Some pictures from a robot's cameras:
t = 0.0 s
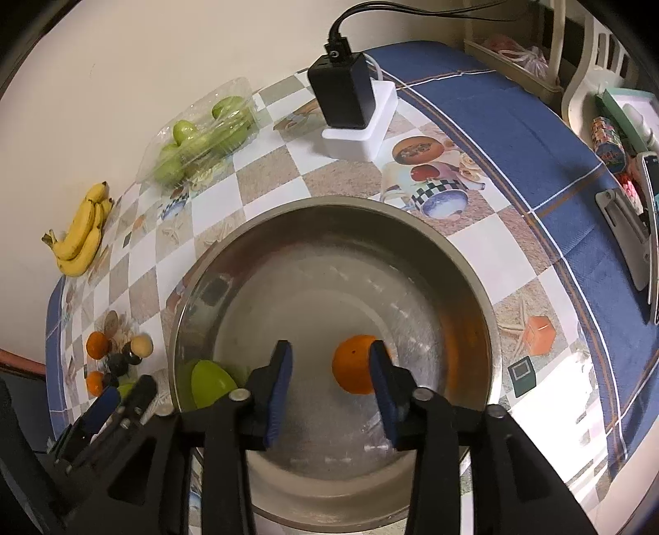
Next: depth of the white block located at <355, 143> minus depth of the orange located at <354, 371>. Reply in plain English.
In this image, the white block located at <355, 143> is behind the orange located at <354, 371> by roughly 6.2 cm.
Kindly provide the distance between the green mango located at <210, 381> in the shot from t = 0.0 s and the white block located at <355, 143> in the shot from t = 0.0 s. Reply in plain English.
Measured in 3D, the distance from the green mango located at <210, 381> in the shot from t = 0.0 s to the white block located at <355, 143> in the shot from t = 0.0 s is 22.8 cm.
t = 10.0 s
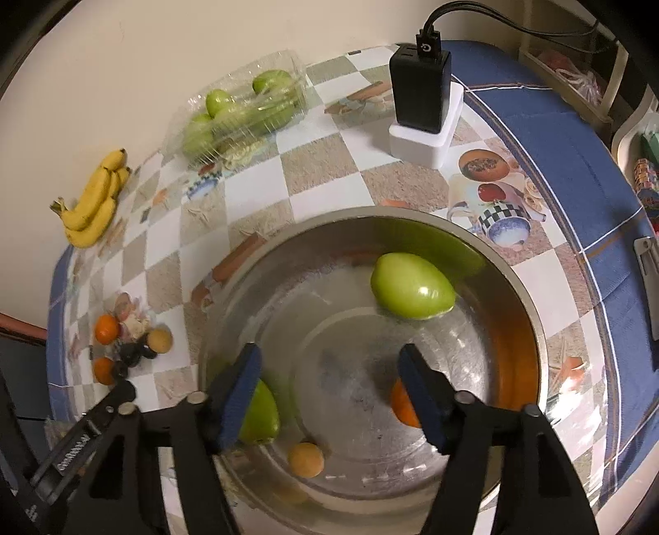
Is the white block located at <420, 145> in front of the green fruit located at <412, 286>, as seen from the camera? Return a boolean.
false
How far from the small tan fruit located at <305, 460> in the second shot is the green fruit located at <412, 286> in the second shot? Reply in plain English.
The small tan fruit located at <305, 460> in the second shot lies at a distance from the green fruit located at <412, 286> in the second shot of about 13.5 cm.
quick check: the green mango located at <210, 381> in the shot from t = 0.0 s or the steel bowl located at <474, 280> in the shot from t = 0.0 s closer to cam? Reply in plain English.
Depth-wise, of the green mango located at <210, 381> in the shot from t = 0.0 s and the steel bowl located at <474, 280> in the shot from t = 0.0 s, the nearer is the steel bowl.
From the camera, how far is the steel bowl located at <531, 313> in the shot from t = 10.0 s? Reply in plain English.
The distance from the camera to the steel bowl located at <531, 313> in the shot from t = 10.0 s is 11.4 cm.
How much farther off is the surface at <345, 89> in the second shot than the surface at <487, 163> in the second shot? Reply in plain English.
Along the optical axis, the surface at <345, 89> in the second shot is offset behind the surface at <487, 163> in the second shot by 6.7 cm.
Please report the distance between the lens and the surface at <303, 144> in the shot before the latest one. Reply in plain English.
The distance between the lens and the surface at <303, 144> in the shot before the latest one is 24.7 cm.
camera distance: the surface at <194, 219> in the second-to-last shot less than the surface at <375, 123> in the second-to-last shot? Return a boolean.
false
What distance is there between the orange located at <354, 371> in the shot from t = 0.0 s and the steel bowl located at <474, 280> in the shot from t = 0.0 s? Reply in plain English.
Measured in 3D, the distance from the orange located at <354, 371> in the shot from t = 0.0 s to the steel bowl located at <474, 280> in the shot from t = 0.0 s is 8.7 cm.
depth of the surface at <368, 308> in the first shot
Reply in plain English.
The range from the camera to the surface at <368, 308> in the first shot is 17.6 cm.
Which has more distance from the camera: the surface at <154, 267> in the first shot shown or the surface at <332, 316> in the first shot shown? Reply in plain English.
In terms of distance to the camera, between the surface at <332, 316> in the first shot shown and the surface at <154, 267> in the first shot shown the larger belongs to the surface at <154, 267> in the first shot shown.
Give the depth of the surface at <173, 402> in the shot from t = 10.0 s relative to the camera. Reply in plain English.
Along the camera's viewing axis, the surface at <173, 402> in the shot from t = 10.0 s is 19.8 cm out.
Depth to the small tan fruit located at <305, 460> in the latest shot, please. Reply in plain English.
The small tan fruit located at <305, 460> in the latest shot sits 14.0 cm from the camera.
